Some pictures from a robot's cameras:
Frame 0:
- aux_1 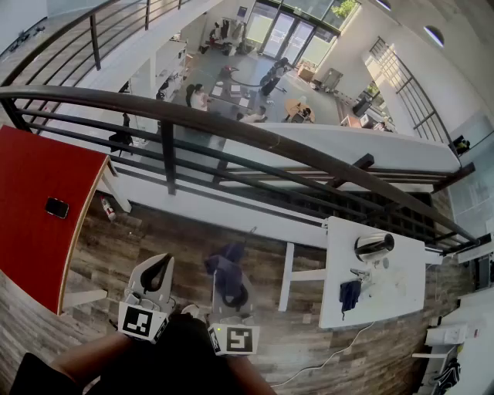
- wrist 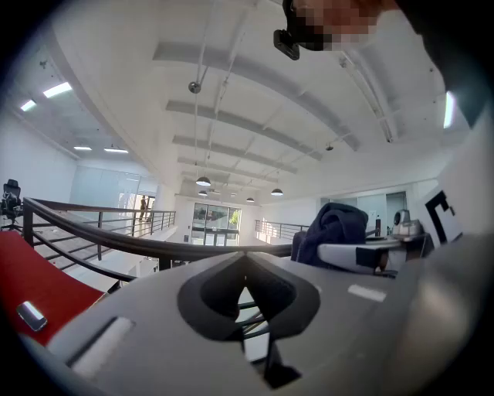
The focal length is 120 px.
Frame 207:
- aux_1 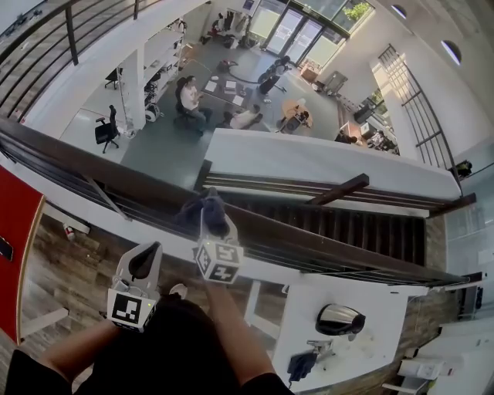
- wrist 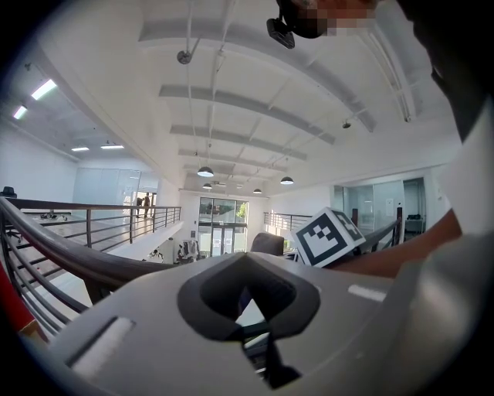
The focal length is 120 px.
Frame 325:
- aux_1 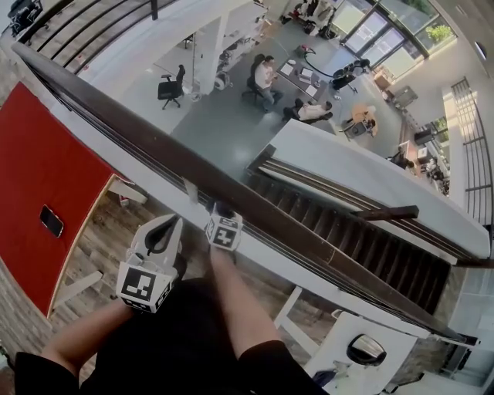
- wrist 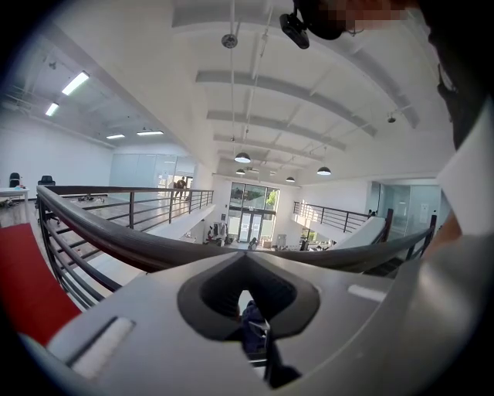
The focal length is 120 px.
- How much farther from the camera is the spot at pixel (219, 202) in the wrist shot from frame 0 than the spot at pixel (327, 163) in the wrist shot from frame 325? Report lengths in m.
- 1.75 m
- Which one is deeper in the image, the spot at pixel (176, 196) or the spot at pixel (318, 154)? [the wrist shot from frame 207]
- the spot at pixel (176, 196)
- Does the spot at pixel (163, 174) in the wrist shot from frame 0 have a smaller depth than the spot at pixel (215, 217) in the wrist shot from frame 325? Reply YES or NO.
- YES
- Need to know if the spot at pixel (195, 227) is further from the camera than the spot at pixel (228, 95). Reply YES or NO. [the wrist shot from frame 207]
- YES
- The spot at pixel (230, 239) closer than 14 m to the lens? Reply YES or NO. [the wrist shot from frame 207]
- YES
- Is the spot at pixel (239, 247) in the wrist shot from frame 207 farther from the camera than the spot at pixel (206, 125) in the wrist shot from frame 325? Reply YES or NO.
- YES
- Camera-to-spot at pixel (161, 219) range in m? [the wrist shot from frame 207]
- about 3.86 m
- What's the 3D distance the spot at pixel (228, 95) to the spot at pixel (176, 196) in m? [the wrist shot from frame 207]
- about 5.52 m
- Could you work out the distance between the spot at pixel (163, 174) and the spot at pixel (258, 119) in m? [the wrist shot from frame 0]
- about 3.64 m
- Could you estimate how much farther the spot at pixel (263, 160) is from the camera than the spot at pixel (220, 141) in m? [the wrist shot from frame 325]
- about 1.37 m
